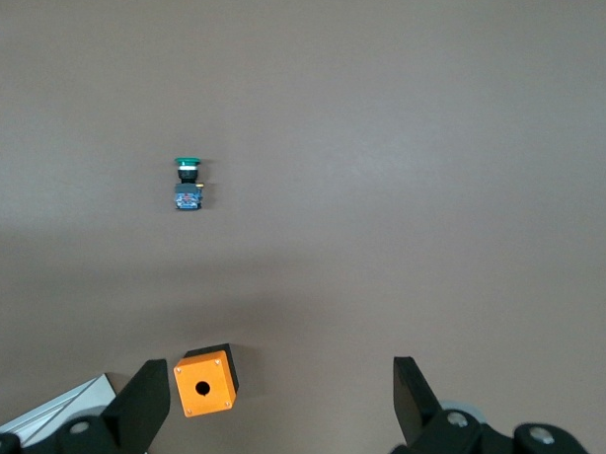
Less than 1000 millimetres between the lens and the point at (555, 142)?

yep

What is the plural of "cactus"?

Cacti or cactuses

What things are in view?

Orange and black box, small green-topped blue part, white object, black gripper fingers

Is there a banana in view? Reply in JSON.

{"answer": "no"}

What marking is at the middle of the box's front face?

A round black hole

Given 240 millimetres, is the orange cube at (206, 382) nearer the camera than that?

nope

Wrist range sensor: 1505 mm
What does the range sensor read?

1505 mm

